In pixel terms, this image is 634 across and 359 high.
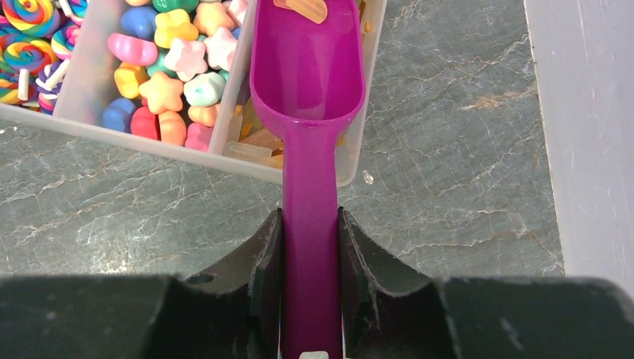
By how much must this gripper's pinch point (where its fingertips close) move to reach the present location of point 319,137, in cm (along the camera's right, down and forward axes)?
(0.3, -3.6, -0.3)

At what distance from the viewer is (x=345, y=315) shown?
10.0cm

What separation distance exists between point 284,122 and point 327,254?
0.206 ft

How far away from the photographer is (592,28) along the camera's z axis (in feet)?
0.862

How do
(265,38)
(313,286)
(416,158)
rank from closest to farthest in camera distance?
1. (313,286)
2. (265,38)
3. (416,158)

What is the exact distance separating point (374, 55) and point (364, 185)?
8.4cm

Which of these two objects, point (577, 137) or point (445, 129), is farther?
point (577, 137)

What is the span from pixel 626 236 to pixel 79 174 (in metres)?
0.387

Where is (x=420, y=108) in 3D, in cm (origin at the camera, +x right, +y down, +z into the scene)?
(7.8, -5.3, 23.8)

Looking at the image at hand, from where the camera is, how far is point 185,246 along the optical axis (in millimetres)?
202

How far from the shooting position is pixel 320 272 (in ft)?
0.385

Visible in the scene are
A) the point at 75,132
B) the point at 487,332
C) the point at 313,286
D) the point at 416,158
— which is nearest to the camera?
the point at 487,332

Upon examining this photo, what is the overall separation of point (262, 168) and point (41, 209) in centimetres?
14.1

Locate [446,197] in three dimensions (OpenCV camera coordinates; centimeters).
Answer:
(9.5, 1.2, 23.4)

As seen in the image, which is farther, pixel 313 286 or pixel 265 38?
pixel 265 38

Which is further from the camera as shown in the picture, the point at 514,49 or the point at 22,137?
the point at 514,49

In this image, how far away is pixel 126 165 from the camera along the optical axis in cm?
20.1

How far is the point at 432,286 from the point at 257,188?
183mm

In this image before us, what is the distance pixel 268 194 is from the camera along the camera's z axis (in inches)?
8.39

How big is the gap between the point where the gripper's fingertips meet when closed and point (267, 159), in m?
0.051

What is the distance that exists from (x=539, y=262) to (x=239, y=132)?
0.777 feet

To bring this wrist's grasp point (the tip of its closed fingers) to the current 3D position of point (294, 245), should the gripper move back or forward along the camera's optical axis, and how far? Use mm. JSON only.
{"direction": "back", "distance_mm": 28}

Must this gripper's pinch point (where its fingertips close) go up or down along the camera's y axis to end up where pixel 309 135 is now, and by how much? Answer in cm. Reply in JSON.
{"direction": "up", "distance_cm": 3.7}

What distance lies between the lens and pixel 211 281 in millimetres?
71

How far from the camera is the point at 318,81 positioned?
0.192 metres

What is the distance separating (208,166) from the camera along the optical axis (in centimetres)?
18.9

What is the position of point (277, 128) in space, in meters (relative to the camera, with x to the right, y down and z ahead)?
(-0.019, -0.025, 0.156)
